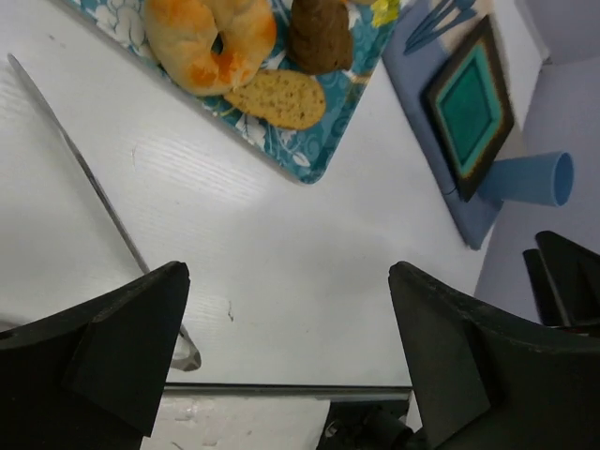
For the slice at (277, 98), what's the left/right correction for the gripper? left by 0.017 m
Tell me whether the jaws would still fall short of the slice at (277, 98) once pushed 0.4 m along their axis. no
